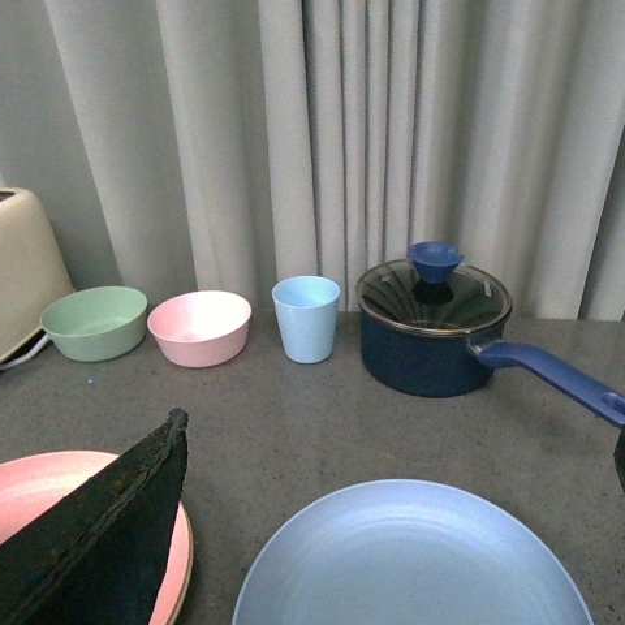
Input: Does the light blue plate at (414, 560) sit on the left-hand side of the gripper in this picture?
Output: nope
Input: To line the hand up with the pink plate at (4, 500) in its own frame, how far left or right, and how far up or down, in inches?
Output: left: 11.3 inches; down: 10.2 inches
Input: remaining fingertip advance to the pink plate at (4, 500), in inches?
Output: 8.0 inches
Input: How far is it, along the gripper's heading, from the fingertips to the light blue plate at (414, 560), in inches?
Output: 6.4 inches
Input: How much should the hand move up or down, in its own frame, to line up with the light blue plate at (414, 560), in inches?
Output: down: 10.7 inches
